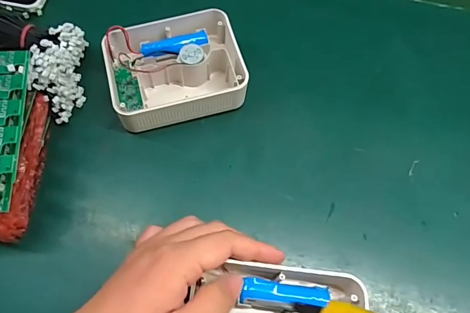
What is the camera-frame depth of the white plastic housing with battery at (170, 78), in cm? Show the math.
Edge pixels: (108, 82), (242, 58)
True size parallel to the image plane ≈ 13.6 cm
Apparent size = √((242 − 108)² + (82 − 58)²) = 136 px
Focal length ≈ 380 px
Distance from the camera = focal length × true size / apparent size = 380 × 13.6 / 136 = 38.0 cm
